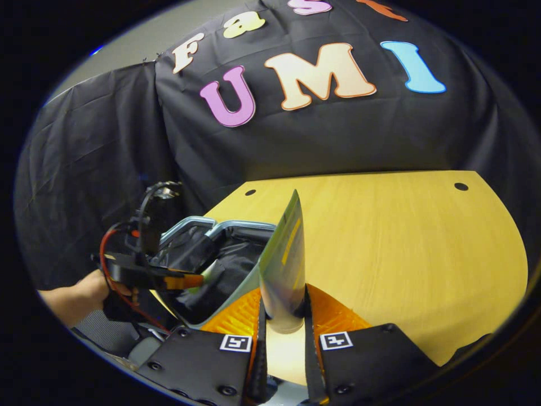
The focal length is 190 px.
measured distance the spot at pixel (349, 221) to the spot at pixel (311, 126) (centimeters) = 42.8
measured distance the spot at pixel (389, 304) to the spot at pixel (157, 141) (centimeters) = 118.9
measured distance the spot at pixel (207, 160) to the spot at pixel (304, 103) (centimeters) = 60.4
the spot at pixel (311, 126) z-depth (centimeters) = 61.4
farther object (the spot at pixel (389, 304) | the spot at pixel (304, 103)) = spot at pixel (304, 103)
